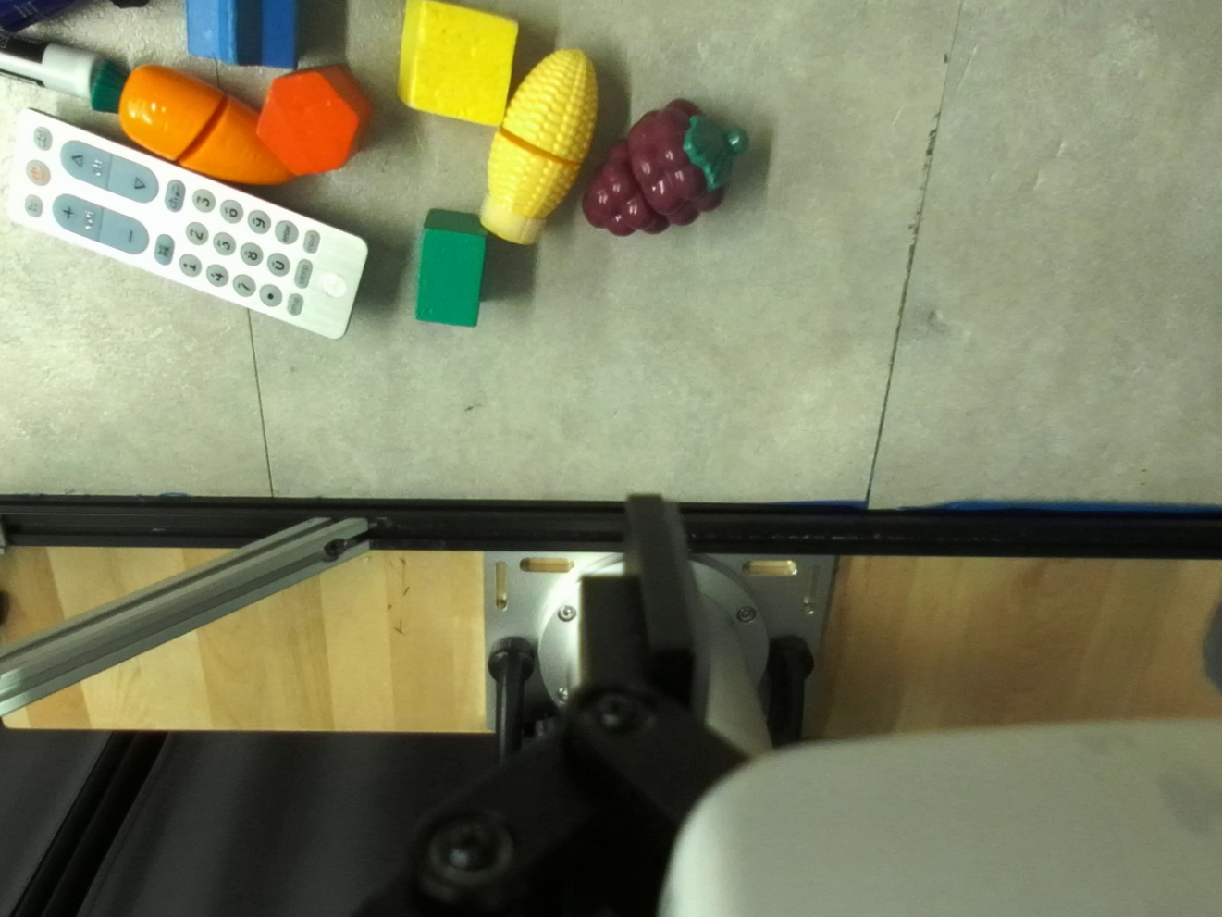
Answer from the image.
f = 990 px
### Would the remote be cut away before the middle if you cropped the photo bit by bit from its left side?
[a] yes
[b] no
a

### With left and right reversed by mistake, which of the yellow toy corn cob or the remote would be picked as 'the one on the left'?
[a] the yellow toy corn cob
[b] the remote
a

